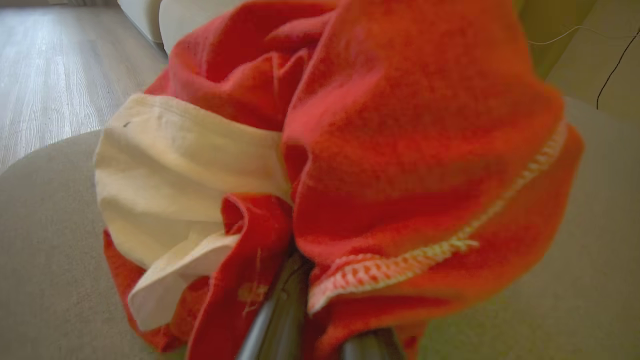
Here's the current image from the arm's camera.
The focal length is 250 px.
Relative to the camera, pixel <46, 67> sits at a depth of 44.3 in.
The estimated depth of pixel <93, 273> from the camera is 5.7 in.
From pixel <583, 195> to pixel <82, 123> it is 49.9 in.
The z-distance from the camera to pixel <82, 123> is 32.9 in.
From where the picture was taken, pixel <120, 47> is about 55.0 in away.
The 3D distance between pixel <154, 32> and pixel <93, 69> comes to 13.5 in.
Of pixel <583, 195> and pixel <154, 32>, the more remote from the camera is pixel <154, 32>.
